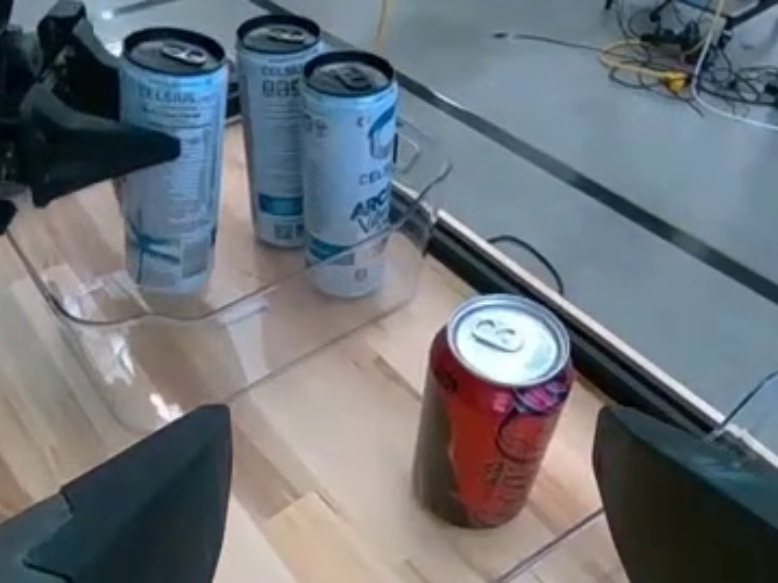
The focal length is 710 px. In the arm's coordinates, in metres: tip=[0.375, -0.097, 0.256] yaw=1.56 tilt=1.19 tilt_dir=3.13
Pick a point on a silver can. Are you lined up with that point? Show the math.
Silver can: at (348, 77)
Where the gripper would land if lowered straight down: below the picture
Offset right in the picture ≈ -0.010 m
Offset up in the picture ≈ 0.323 m
Picture right, in the arm's axes = (cos(yaw), sin(yaw)) = (cos(1.56), sin(1.56)) = (0.011, 1.000)
Picture up, in the arm's axes = (-sin(yaw), cos(yaw)) = (-1.000, 0.011)
Move = offset right * picture right + offset up * picture up = -0.010 * (0.011, 1.000) + 0.323 * (-1.000, 0.011) = (-0.323, -0.006) m
Target = tip + move = (0.375, -0.097) + (-0.323, -0.006) = (0.052, -0.103) m
Length of the move = sqrt((-0.323)^2 + (-0.006)^2) = 0.323 m
Lined up (within 0.02 m)? 0.323 >= 0.02, so no
